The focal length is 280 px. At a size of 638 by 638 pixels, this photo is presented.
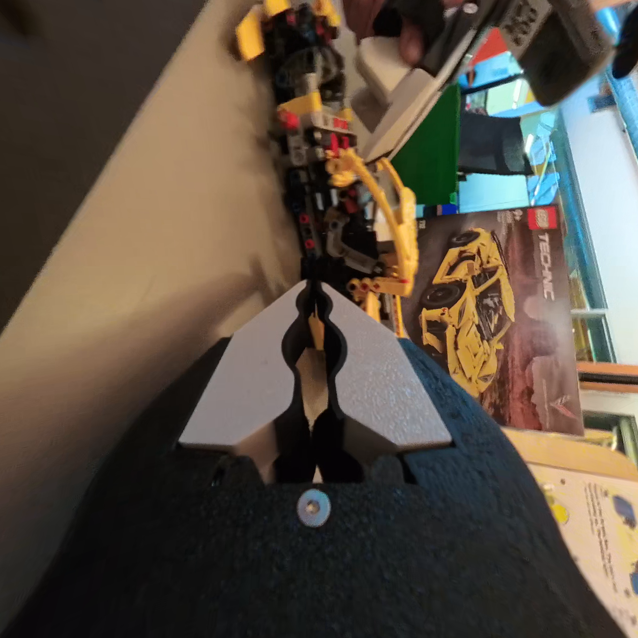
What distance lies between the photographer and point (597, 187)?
12.413ft

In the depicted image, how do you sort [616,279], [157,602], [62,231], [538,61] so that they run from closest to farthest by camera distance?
[157,602] → [62,231] → [538,61] → [616,279]

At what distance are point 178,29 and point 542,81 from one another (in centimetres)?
26.8

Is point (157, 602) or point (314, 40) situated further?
point (314, 40)

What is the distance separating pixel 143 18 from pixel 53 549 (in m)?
0.138

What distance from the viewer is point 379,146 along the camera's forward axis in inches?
7.69

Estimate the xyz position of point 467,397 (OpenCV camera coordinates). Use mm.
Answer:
(39, 21, 75)

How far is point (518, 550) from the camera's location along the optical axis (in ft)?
0.158

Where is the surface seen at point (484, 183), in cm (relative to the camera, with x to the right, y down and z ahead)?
(272.3, -222.9, 459.7)

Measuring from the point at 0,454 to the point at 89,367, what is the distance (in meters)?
0.023

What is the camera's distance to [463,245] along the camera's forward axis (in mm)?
518

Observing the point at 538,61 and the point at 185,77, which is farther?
the point at 538,61

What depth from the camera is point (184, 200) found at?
4.12 inches

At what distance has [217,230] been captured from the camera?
0.394 ft

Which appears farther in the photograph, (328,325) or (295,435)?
(328,325)

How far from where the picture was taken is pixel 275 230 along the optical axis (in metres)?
0.161

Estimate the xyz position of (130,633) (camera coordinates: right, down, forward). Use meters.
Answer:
(-0.025, 0.042, 0.038)

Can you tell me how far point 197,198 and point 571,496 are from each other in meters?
0.562

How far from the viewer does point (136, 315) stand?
89 mm

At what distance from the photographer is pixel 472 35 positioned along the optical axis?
0.592 ft

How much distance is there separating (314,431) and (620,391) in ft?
8.750

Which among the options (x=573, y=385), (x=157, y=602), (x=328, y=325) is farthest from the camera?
(x=573, y=385)

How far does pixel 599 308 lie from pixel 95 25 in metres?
4.736
